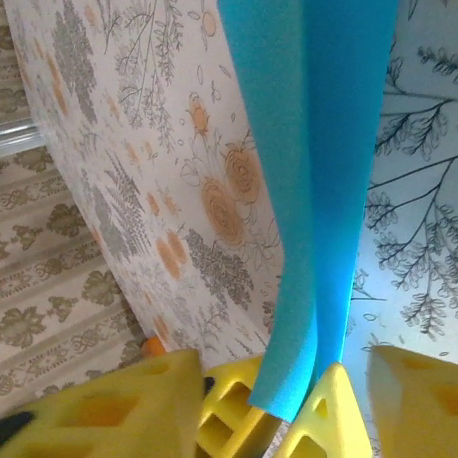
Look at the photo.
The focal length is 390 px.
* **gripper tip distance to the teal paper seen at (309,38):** 8.2 cm.
